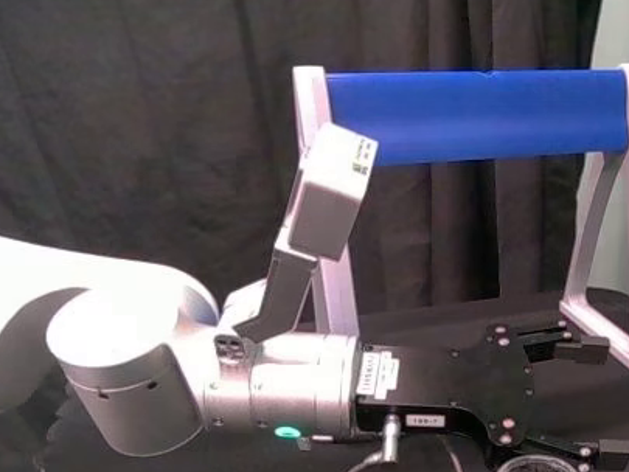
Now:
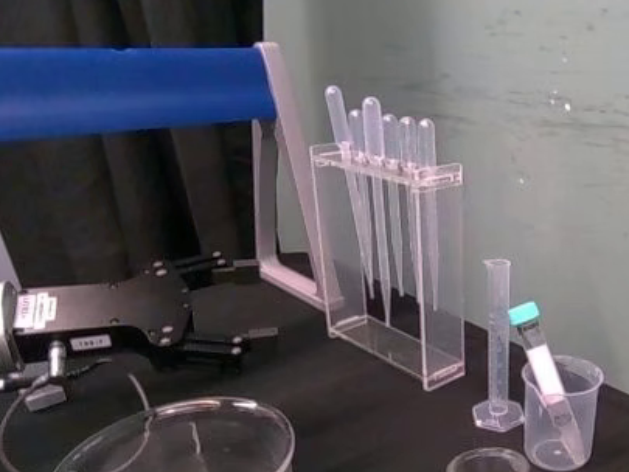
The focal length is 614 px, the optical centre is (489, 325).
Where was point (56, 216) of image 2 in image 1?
[378, 216]
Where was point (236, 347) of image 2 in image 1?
[584, 461]
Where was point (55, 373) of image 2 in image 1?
[388, 457]
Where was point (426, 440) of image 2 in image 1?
out of view
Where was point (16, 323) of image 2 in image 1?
[359, 388]
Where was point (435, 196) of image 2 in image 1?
out of view
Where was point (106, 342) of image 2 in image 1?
[440, 422]
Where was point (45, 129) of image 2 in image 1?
[405, 156]
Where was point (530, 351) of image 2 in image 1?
out of view
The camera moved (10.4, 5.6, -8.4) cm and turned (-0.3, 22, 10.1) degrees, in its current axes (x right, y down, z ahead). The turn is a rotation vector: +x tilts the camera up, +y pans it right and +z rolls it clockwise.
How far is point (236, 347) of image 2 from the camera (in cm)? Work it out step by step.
Same point in image 1: (584, 461)
Lens distortion: small
With the camera's turn undone = (584, 461) rotated by (0.3, -22, -10.1) degrees = (369, 461)
Shift in x = 369 - 236 = 133 px
Pixels from centre = 369 - 489 = -120 px
Depth = (focal length * move right - pixels from centre * move ahead) / shift = (614 * 10.4 - (-120) * (-8.4)) / 133 = (6385.6 - 1008) / 133 = 5377.6 / 133 = 40.4 cm
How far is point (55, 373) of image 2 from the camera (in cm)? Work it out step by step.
Same point in image 1: (388, 457)
Lens distortion: too large to triangulate
Estimated depth: about 35.7 cm
